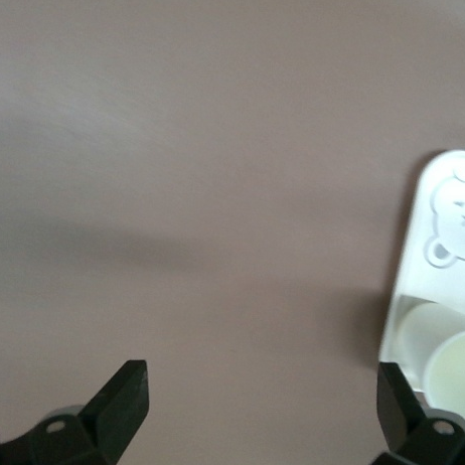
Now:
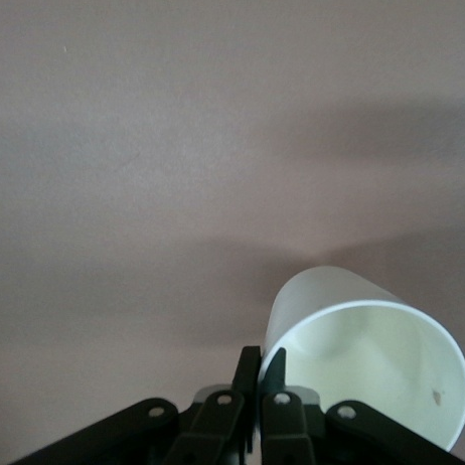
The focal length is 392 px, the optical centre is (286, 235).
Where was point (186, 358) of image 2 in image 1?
out of view
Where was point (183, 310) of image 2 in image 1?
out of view
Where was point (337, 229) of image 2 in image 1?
[22, 99]
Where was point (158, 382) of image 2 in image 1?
out of view
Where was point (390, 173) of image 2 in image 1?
[69, 62]
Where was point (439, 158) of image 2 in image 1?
[109, 60]
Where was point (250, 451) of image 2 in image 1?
on the gripper
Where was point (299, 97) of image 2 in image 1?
out of view
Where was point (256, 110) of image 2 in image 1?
out of view
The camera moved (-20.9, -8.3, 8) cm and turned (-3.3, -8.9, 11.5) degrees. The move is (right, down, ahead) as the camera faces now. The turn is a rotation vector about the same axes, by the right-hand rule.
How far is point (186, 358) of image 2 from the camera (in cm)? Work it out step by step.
Same point in image 1: out of view, so can't triangulate
Depth by eye ≈ 27.0 cm
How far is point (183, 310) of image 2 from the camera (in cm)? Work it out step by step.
Same point in image 1: out of view, so can't triangulate
Depth by eye ≈ 26.2 cm
